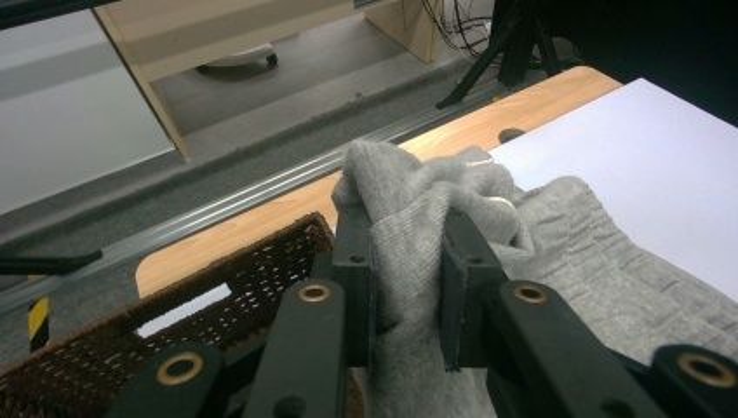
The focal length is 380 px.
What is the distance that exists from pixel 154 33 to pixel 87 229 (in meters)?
0.694

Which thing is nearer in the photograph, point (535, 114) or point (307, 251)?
point (307, 251)

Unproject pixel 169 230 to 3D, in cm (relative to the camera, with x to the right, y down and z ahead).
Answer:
(-66.5, 7.5, 126.3)

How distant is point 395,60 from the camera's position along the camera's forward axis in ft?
5.978

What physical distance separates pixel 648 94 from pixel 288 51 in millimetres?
1704

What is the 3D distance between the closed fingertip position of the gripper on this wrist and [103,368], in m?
0.318

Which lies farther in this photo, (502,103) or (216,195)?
(216,195)

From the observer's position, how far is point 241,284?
329 millimetres

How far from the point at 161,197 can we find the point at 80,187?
0.263 metres

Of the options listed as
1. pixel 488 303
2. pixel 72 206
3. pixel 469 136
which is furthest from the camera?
pixel 72 206

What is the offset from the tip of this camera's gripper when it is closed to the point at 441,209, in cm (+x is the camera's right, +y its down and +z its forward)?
(0.9, -0.6, -1.2)

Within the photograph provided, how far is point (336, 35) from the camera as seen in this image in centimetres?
200.7

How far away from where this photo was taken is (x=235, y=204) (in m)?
1.313

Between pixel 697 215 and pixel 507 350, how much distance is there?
52.8cm

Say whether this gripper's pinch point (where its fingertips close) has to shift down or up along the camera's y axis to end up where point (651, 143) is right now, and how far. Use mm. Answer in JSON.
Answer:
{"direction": "up", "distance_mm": 98}

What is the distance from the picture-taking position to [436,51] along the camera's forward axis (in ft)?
5.746

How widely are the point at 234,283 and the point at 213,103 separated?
5.157 feet

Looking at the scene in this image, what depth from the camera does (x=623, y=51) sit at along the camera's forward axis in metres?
1.319

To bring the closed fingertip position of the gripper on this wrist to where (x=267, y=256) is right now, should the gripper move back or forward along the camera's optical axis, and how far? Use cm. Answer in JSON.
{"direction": "forward", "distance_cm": 21.0}

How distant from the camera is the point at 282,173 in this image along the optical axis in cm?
139.7

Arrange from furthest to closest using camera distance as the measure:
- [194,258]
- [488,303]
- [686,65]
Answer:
[686,65] → [194,258] → [488,303]

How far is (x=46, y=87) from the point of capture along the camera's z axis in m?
1.072

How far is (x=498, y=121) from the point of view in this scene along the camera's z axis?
23.55 inches

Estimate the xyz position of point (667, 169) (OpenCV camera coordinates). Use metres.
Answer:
(0.396, -0.051, 0.492)

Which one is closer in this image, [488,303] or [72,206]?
[488,303]

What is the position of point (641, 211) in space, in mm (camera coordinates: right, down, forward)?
(332, 4, 452)

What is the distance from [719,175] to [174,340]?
66.0 centimetres
